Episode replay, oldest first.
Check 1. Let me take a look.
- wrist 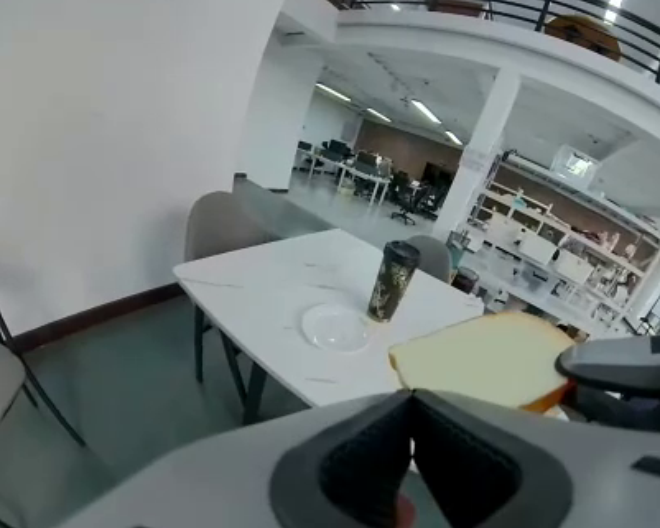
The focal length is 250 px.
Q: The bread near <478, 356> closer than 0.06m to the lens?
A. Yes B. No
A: B
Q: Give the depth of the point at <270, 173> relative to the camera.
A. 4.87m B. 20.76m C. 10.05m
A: A
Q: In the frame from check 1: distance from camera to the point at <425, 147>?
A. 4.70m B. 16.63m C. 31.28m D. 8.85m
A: A
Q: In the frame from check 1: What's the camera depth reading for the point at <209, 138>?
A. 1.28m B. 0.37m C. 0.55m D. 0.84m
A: A
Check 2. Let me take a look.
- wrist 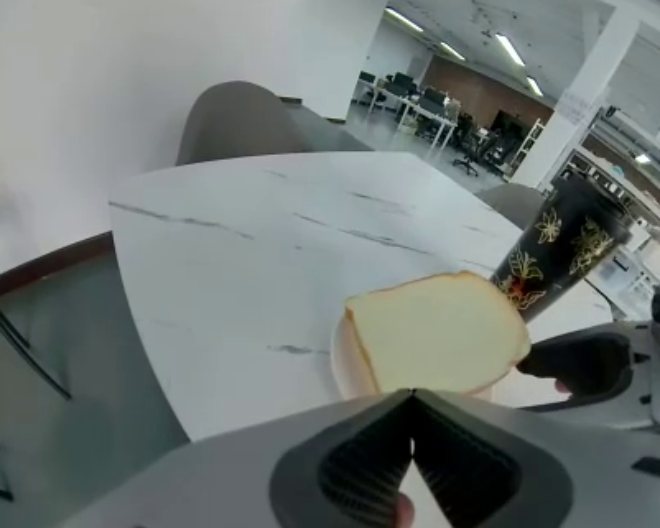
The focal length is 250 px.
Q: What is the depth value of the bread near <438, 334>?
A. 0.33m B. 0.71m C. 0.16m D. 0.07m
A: C
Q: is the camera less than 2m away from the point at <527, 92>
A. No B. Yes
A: A
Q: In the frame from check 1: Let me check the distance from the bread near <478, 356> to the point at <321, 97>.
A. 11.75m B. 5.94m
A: B
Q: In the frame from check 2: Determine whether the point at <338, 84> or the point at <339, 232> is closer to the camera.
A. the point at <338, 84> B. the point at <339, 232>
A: B
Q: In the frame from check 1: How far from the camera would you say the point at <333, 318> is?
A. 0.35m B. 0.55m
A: B
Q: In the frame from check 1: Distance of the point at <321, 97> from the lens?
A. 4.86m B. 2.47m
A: A
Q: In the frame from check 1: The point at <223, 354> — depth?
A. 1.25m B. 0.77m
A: A
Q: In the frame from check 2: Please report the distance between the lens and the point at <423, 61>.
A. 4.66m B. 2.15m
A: A
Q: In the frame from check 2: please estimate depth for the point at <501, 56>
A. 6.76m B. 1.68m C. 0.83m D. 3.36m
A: D
